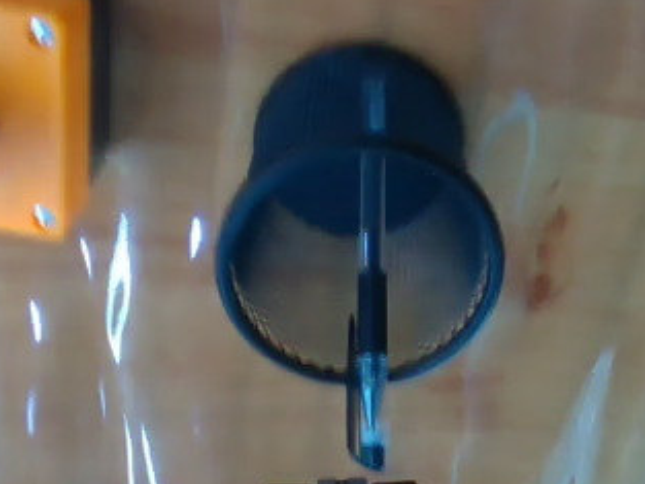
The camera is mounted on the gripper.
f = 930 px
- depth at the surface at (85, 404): 43.5 cm
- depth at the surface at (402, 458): 43.8 cm
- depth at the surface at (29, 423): 44.2 cm
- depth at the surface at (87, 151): 32.0 cm
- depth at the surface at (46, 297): 40.2 cm
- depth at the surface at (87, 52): 30.3 cm
